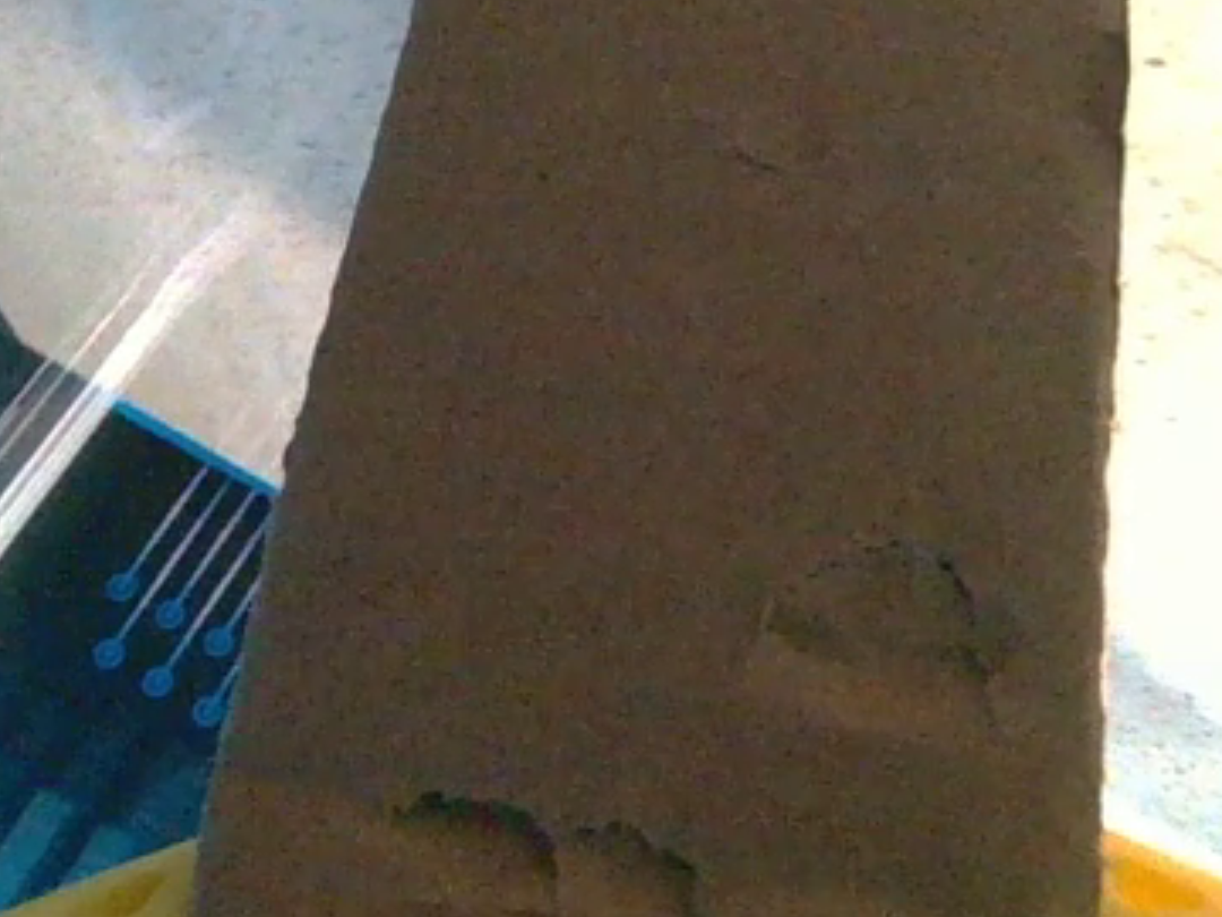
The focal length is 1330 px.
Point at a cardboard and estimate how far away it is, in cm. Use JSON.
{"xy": [717, 443], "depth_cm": 8.0}
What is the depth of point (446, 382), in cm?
8.3
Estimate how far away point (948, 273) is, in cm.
8.3
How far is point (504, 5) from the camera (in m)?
0.092
